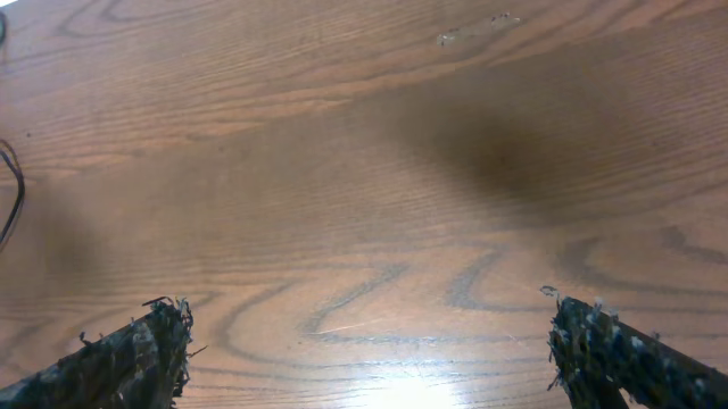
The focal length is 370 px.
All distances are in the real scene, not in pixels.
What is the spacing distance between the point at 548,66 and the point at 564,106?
0.043 meters

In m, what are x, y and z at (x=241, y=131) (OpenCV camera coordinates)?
(-0.136, -0.082, 0.421)

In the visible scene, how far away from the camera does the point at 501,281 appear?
12.23 inches

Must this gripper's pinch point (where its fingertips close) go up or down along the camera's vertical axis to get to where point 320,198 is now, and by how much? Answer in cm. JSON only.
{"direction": "up", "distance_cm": 3.9}

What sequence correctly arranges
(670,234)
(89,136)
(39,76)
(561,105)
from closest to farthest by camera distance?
(670,234) < (561,105) < (89,136) < (39,76)

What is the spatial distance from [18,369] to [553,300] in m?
0.577

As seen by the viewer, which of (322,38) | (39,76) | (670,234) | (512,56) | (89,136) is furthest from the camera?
(39,76)

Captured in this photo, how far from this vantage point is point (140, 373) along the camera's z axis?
78 millimetres

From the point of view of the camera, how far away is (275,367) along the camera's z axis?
1.131 feet

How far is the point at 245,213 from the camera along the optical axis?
0.394 metres

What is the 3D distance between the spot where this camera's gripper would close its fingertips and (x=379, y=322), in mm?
246

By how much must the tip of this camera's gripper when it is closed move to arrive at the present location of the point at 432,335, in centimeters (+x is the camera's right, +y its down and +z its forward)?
(6.2, 7.9, 22.0)

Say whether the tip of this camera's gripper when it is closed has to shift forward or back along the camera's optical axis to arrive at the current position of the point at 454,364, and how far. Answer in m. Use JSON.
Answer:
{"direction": "forward", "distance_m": 0.210}

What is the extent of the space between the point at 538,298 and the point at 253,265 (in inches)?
10.49

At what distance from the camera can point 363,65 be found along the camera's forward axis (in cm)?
39.8

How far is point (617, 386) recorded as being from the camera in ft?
0.250

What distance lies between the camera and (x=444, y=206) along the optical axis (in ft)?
1.111

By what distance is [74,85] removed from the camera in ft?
1.702

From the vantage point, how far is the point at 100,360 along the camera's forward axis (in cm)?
6.7

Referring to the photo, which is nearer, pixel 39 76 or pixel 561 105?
pixel 561 105

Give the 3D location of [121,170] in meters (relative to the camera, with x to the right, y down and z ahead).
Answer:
(-0.298, -0.040, 0.456)

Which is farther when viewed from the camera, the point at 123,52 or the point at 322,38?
the point at 123,52

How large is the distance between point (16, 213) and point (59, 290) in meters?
0.144

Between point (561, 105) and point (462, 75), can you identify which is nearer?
point (561, 105)

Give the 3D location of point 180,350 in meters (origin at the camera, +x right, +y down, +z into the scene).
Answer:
(-0.046, 0.038, 0.093)

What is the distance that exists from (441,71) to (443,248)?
17.9 cm

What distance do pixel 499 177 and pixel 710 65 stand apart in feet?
0.634
